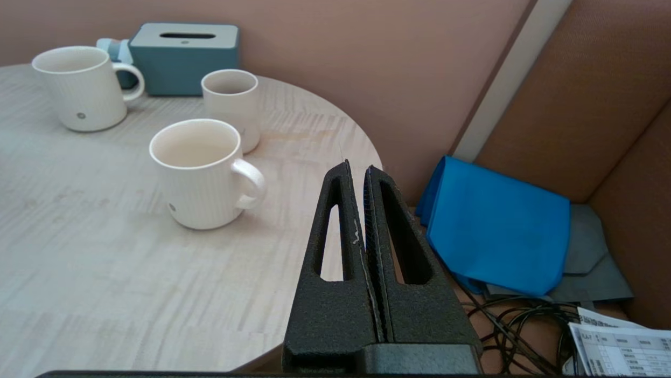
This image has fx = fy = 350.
- camera-to-cup @ x=200, y=193 distance (mm): 343
- the spot at x=60, y=9 depth (mm): 630
- the spot at x=184, y=352 depth from viewpoint (mm): 292
- nearer of the spot at x=137, y=279 and the spot at x=71, y=83: spot at x=137, y=279
- the spot at x=205, y=199 z distance from camera (mm): 351
